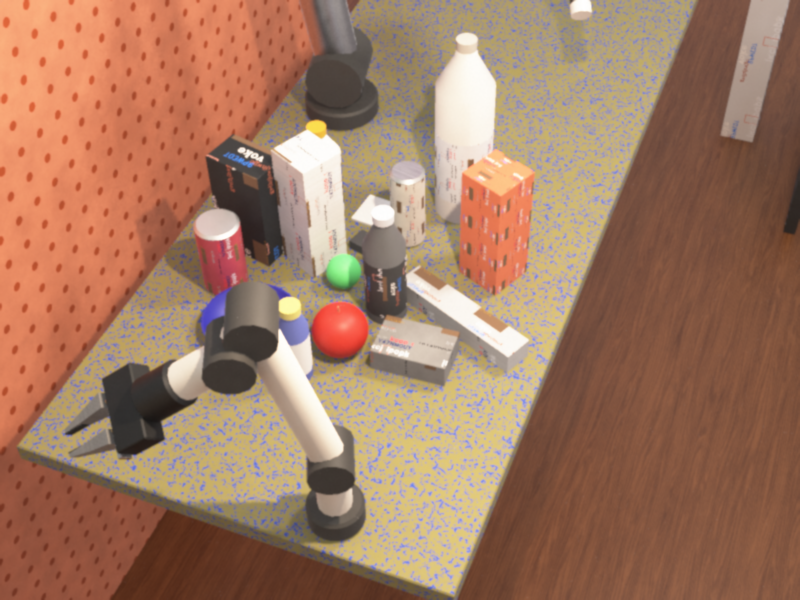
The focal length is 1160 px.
**Question:** In this picture, how far from the camera is the can at [408, 200]?
**Answer:** 5.6 ft

**Question:** For this image, is the point at [633, 232] less than 6 ft away from the camera? Yes or no?
**Answer:** no

**Question:** Compute the depth of the point at [577, 0] in camera coordinates.
**Answer:** 5.5 ft

